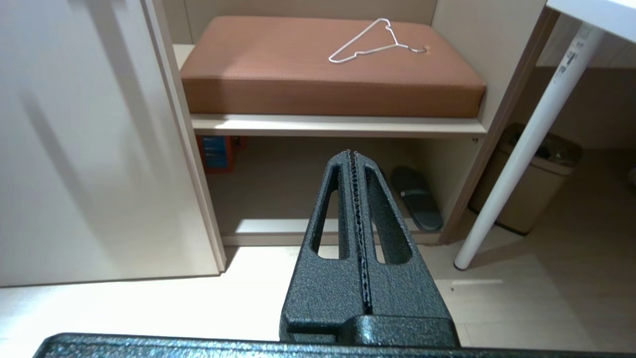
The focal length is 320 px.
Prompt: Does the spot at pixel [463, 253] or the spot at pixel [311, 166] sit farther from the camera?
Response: the spot at pixel [311, 166]

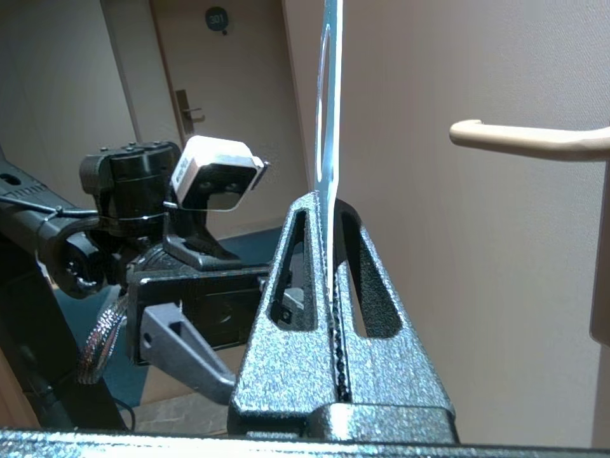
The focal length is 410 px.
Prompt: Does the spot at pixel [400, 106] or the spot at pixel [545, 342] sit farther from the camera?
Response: the spot at pixel [400, 106]

